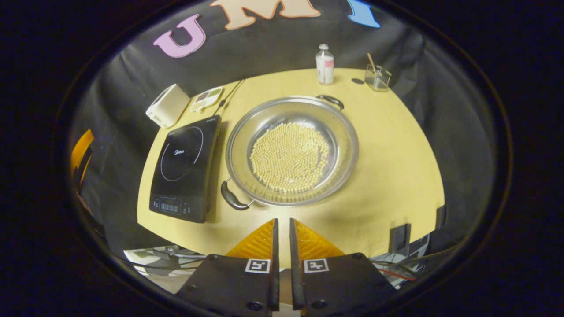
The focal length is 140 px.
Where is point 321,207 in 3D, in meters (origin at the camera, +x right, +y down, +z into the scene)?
(0.081, 0.106, 0.269)

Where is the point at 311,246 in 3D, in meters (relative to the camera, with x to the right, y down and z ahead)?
(0.022, 0.074, 0.089)

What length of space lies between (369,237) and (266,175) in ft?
0.934

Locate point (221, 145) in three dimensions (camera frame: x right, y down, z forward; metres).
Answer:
(-0.186, -0.057, 0.397)

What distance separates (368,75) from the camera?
36.9cm

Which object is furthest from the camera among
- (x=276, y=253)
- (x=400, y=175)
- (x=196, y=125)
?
(x=196, y=125)

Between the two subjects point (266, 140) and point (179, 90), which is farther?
point (179, 90)

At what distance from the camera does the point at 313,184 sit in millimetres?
292

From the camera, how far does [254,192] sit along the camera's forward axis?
0.257m

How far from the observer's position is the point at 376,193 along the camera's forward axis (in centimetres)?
25.7

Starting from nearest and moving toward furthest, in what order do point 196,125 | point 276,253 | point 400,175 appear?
point 276,253
point 400,175
point 196,125

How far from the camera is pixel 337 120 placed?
11.32 inches

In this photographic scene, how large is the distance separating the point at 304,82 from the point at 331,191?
490 millimetres

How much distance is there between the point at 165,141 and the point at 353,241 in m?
0.664

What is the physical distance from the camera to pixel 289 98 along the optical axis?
1.081 feet

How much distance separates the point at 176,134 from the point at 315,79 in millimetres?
595

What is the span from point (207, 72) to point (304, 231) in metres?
0.706

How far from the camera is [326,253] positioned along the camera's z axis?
7.8 centimetres

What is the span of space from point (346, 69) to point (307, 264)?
772 mm

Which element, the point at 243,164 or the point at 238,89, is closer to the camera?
the point at 243,164

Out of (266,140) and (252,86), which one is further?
(252,86)

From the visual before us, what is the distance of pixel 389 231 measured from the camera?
8.21 inches

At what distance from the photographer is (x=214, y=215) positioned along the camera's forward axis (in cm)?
30.2
